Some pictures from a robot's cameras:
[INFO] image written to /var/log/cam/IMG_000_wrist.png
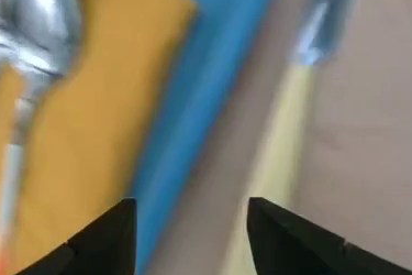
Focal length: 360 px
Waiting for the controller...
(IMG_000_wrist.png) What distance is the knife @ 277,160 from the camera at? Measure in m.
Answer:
Its depth is about 0.141 metres.
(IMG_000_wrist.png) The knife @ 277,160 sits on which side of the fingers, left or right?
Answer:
It's right for the knife @ 277,160.
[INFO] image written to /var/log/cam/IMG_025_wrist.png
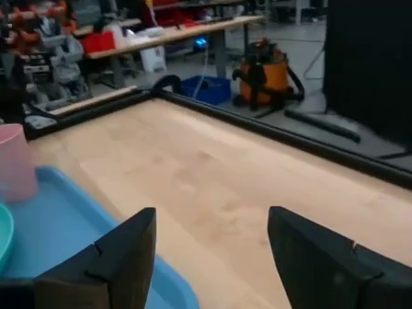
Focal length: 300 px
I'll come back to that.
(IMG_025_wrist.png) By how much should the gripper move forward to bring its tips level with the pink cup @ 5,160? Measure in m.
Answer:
It's 0.309 metres.
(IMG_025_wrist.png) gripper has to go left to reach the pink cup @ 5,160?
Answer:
yes
